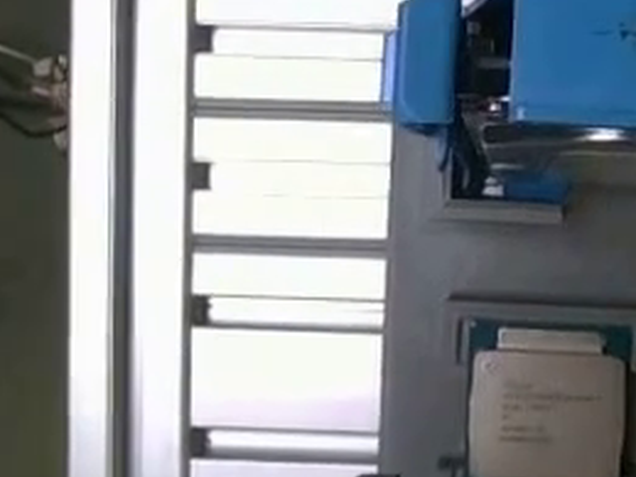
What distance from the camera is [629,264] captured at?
10.37 inches

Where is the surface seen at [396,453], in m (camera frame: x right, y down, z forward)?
(0.023, 0.062, 0.279)

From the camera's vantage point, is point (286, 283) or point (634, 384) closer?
point (634, 384)

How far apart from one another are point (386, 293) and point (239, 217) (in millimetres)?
50

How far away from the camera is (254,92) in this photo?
0.291m

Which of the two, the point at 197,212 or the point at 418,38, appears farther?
the point at 197,212

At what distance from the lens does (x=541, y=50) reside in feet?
0.387

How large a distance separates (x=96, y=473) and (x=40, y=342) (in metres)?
0.909

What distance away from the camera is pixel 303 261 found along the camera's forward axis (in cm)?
29.0

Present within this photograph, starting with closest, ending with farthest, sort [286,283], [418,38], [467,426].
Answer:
[418,38] → [467,426] → [286,283]

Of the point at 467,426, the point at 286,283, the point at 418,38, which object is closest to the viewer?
the point at 418,38

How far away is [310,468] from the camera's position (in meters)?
0.293

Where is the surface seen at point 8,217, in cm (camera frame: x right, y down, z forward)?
(-34.7, -2.4, 117.4)

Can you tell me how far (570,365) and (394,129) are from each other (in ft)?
0.272

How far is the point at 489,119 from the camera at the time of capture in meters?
0.129

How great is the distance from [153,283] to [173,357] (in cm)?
2.3

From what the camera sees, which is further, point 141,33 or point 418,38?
point 141,33

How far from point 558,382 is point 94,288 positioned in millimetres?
139

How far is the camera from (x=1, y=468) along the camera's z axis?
47.12 inches

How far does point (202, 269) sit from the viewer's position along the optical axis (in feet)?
0.973

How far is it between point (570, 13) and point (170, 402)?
0.211m

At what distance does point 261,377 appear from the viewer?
0.294 m

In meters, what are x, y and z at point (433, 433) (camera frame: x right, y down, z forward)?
(0.033, 0.056, 0.276)
